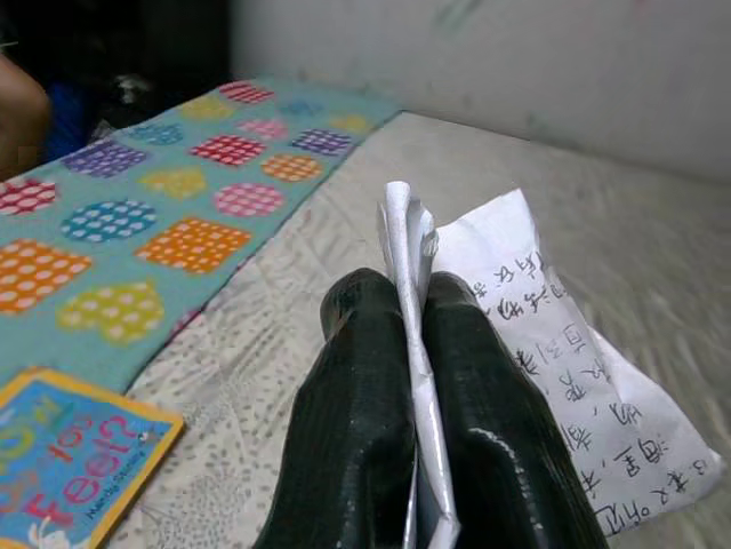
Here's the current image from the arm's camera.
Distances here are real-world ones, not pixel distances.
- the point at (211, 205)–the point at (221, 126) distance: 360 millimetres
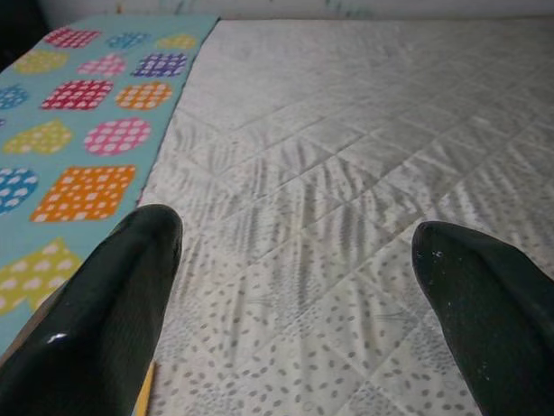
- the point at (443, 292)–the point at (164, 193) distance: 549 millimetres
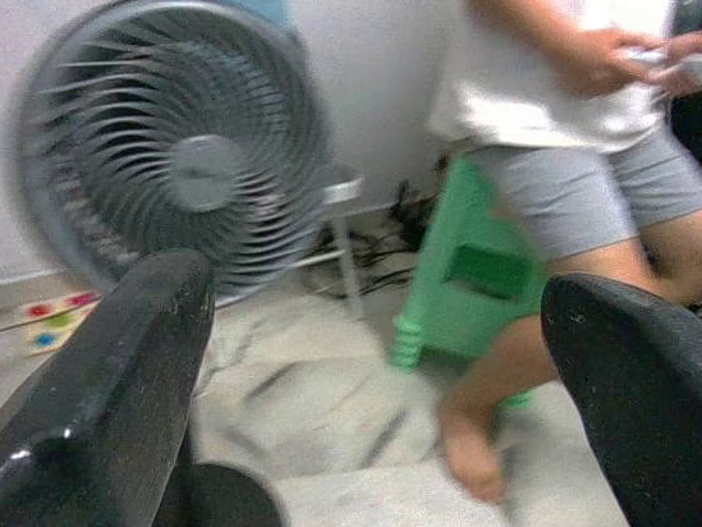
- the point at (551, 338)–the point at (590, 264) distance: 773 millimetres
